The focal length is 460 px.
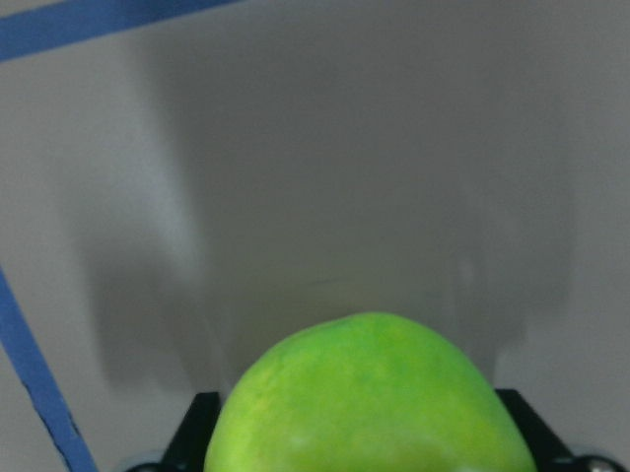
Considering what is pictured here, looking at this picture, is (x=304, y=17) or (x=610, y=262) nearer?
(x=304, y=17)

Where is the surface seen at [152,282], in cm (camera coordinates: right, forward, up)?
(-5.1, 14.5, -1.5)

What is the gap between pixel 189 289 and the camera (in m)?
0.15

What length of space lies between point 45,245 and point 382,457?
11.5cm

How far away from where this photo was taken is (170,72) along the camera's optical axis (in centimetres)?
12.8

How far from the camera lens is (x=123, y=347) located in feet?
0.49

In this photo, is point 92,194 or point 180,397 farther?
point 180,397

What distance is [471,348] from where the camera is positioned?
16.0cm

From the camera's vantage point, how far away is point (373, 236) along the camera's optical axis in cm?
14.6

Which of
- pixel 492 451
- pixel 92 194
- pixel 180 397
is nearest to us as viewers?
pixel 492 451

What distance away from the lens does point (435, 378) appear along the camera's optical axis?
0.13 meters

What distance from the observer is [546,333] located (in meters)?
0.16

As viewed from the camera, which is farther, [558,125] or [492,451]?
[558,125]

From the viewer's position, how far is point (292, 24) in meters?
0.13

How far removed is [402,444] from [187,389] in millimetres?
77

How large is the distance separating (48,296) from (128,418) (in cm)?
5.0

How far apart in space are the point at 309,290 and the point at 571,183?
0.09m

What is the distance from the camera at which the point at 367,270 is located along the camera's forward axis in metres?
0.15

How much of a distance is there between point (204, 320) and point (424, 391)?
0.07 m

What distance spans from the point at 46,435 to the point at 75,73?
4.76 inches

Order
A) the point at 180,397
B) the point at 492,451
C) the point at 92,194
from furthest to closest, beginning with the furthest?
the point at 180,397 → the point at 92,194 → the point at 492,451

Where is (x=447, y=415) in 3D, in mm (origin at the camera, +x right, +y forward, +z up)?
(35, 121, -48)

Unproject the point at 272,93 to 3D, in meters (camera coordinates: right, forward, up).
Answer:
(-0.012, 0.132, 0.041)
